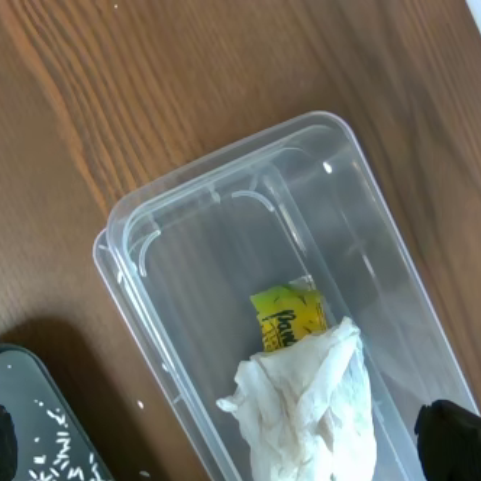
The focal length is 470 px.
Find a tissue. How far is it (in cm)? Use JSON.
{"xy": [299, 404], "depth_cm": 29.6}
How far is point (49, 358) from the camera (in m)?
0.29
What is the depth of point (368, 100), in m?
0.37
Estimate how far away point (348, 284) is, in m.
0.33
